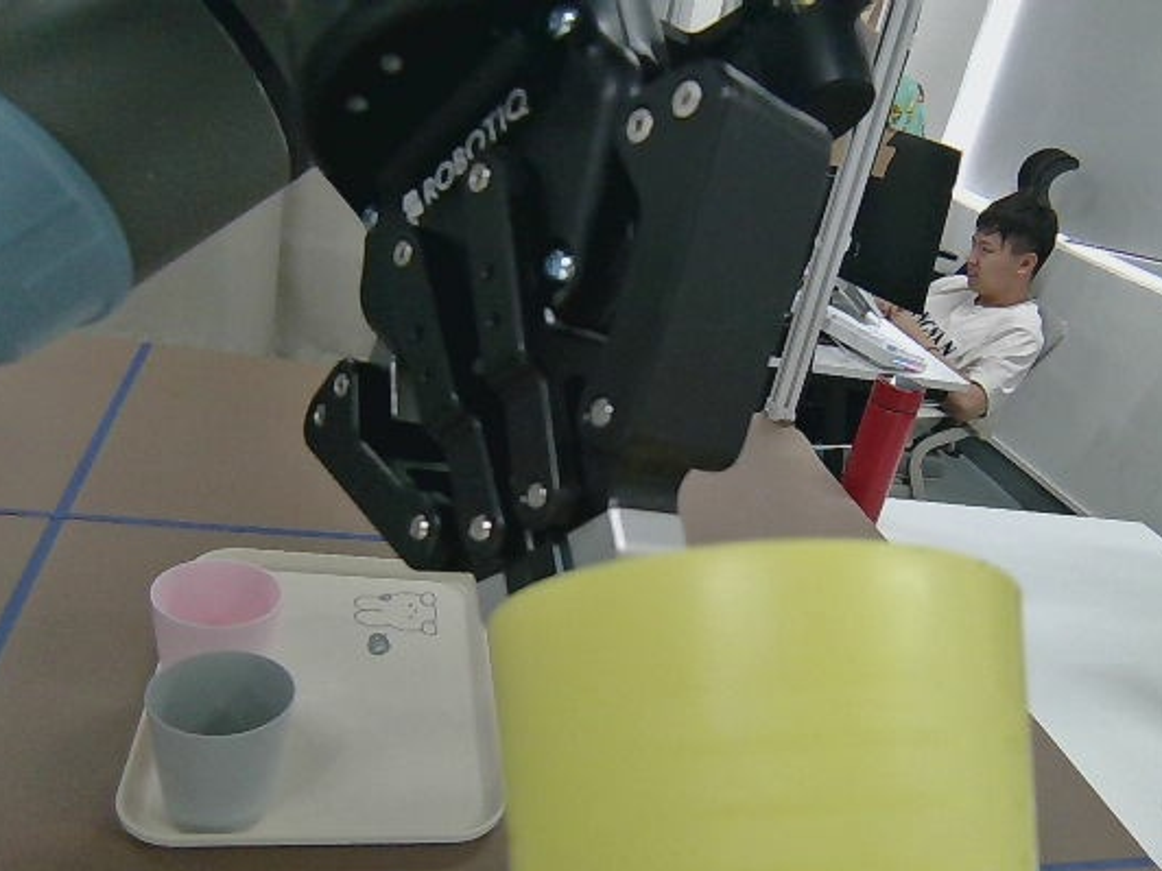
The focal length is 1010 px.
Camera-relative depth: does the IKEA cup at x=769, y=802 move closer or farther to get to the pink cup at x=212, y=605?
farther
When the IKEA cup at x=769, y=802 is moved over to the white cup at x=217, y=704, does it end up farther from the camera or closer to it?
farther
does moving the tray at x=392, y=762 to the IKEA cup at x=769, y=802 mean bringing it closer to the camera or farther from the camera?
closer
Compared with the pink cup at x=212, y=605, which side is the IKEA cup at x=769, y=802 on in the image, left or right?
right
The pink cup at x=212, y=605 stays put; if you carried the tray at x=392, y=762 there, would you move it right or left across the image?
left
Which side of the image would the IKEA cup at x=769, y=802 move toward on its way to the white cup at x=217, y=704, the left or the right?
left
